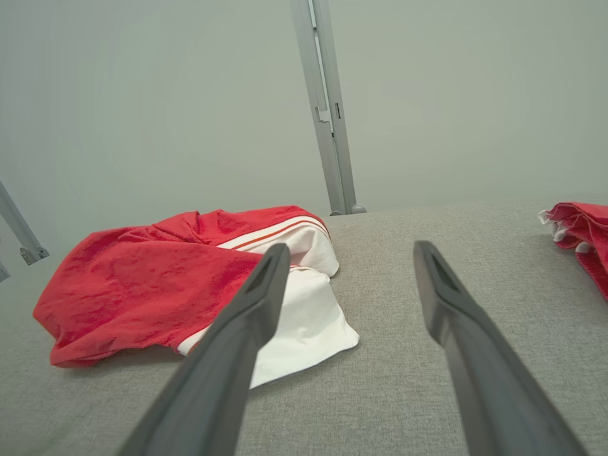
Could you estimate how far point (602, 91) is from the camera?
About 23.2 in from the camera.
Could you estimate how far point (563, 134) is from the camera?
About 25.4 in from the camera.
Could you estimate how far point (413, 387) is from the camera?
About 8.4 in from the camera.
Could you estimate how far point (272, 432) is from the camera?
About 8.4 in from the camera.
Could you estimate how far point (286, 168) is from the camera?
About 32.1 in from the camera.
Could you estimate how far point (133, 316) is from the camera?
About 11.4 in from the camera.
